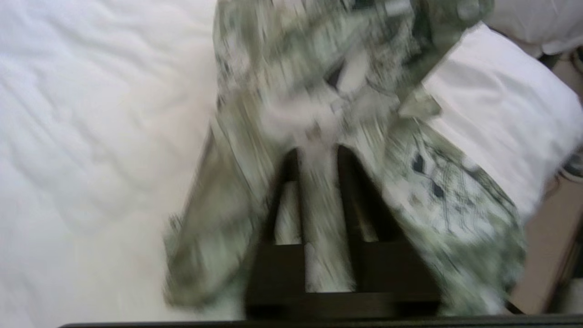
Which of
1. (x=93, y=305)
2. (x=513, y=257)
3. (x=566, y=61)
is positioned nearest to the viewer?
(x=93, y=305)

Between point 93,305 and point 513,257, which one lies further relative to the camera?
point 513,257

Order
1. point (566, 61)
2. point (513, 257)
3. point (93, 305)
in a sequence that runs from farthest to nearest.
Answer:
point (566, 61), point (513, 257), point (93, 305)

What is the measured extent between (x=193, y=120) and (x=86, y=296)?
0.664 ft

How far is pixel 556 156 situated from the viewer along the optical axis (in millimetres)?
407

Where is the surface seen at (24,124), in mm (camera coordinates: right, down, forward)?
(-282, -46, 309)

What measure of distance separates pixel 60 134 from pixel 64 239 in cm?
11.0

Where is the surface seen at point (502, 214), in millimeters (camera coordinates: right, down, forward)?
(243, 54, 343)

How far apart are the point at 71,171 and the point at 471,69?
51.4cm

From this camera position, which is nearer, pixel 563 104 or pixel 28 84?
pixel 28 84

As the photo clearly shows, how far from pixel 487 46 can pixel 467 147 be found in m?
0.18

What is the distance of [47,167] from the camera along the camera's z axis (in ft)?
0.97

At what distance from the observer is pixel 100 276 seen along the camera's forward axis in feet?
0.94

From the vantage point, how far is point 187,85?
347mm

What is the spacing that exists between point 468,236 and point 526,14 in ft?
2.81

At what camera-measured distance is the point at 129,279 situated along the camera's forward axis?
288 mm

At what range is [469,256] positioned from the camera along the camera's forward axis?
0.33m

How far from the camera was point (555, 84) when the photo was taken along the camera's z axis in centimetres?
44.1

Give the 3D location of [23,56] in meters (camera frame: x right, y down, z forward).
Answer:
(-0.307, -0.127, 0.335)

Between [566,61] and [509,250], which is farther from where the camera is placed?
[566,61]

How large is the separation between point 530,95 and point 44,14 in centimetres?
64.0

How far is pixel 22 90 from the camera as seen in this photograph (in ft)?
1.05

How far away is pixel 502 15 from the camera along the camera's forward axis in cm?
89.2
